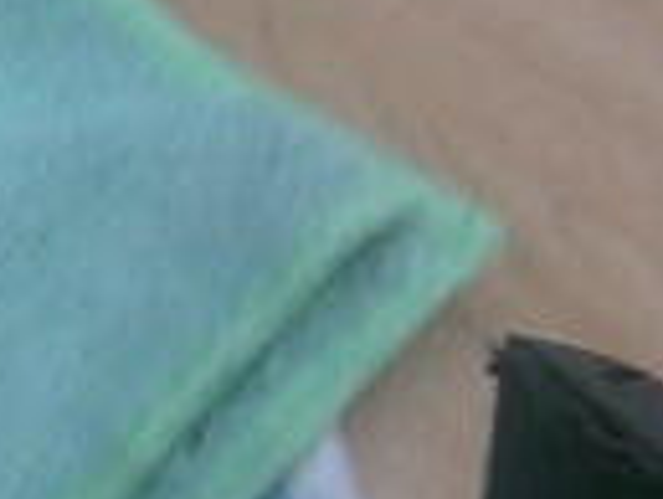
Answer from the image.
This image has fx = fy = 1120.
1. distance from point <223, 64> to point <418, 290>?
Options: 14 centimeters | 8 centimeters | 5 centimeters
5 centimeters
2. Estimate depth: point <418, 306>.
Options: 10 centimeters | 6 centimeters | 15 centimeters
15 centimeters
3. Where along the depth axis is point <418, 290>, counting from the camera?
Options: 31 centimeters | 16 centimeters
16 centimeters
